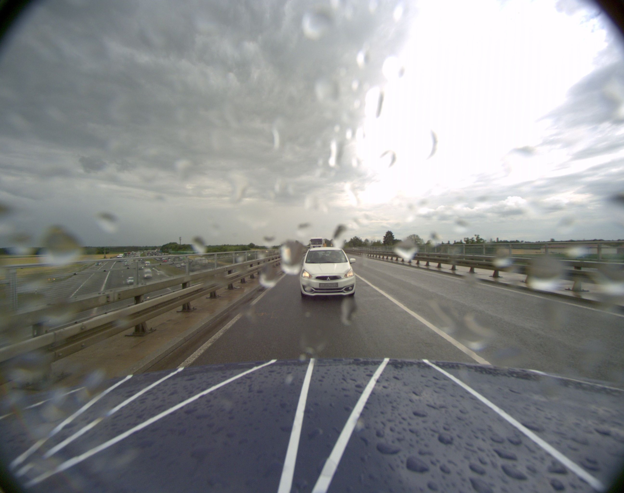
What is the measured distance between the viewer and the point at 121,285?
4.53 metres

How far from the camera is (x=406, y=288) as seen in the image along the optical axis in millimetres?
8086

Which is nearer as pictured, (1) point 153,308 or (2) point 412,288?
(1) point 153,308

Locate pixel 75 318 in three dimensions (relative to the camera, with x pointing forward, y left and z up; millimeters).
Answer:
(2676, 2905, -846)

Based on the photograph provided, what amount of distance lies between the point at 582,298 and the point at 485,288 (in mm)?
2111

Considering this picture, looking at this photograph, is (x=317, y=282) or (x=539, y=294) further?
(x=539, y=294)

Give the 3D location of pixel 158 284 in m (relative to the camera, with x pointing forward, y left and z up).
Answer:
(5.46, 3.85, -0.89)

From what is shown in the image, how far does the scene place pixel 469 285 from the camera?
8364 millimetres

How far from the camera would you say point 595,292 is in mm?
6321

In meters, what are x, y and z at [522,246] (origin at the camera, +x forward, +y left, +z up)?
(10.87, -10.40, 0.12)

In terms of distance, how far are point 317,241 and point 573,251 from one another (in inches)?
1419

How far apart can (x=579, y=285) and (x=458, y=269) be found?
269 inches

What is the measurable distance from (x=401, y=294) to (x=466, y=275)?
206 inches

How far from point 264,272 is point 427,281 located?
8.59m

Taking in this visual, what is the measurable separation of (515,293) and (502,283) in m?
1.26

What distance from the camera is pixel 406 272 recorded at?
12.3 meters

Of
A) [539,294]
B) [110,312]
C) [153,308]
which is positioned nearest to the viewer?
[110,312]

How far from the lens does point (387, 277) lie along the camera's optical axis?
10.7m

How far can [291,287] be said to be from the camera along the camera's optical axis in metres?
9.15

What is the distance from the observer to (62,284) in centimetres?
347

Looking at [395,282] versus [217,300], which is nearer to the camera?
[217,300]

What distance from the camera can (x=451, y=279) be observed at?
951cm

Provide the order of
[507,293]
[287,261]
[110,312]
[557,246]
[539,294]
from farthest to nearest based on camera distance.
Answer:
[287,261] > [557,246] > [507,293] > [539,294] > [110,312]
